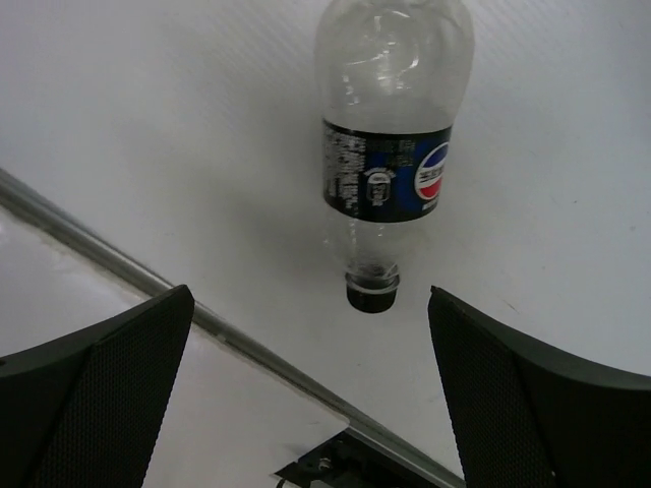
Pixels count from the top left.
How far away does point [132, 190] sit from the point where this was shot?
about 25.2cm
How far is point [634, 359] from point [351, 447]?
about 23.7cm
Which is further into the scene, point [169, 422] or point [467, 363]?
point [169, 422]
For the log: distance between point [169, 422] and point [467, 363]?
about 36.1cm
What distance is point [527, 268] from the camera at?
about 24.0cm
depth check: point [132, 272] beyond point [351, 447]?
no
What is the distance between the camera and point [634, 359]?
about 26.7cm
